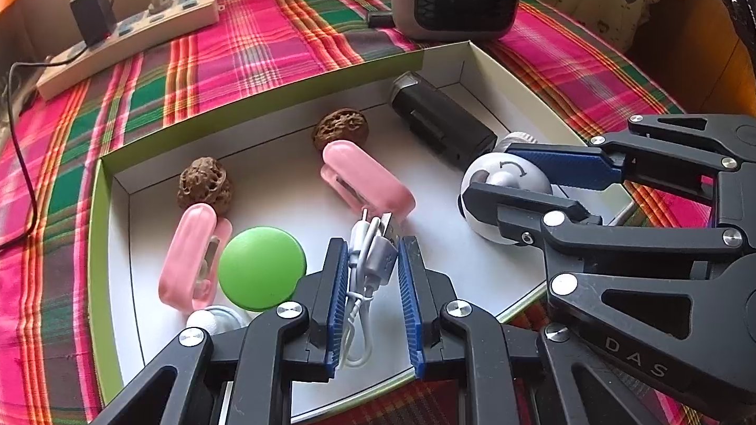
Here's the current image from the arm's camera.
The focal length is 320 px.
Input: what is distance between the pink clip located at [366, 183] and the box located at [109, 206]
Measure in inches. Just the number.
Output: 5.3
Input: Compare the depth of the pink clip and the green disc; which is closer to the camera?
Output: green disc
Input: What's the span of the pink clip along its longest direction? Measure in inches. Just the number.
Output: 1.9
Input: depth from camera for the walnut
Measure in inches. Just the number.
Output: 6.3
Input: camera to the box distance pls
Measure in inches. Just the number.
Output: 4.9
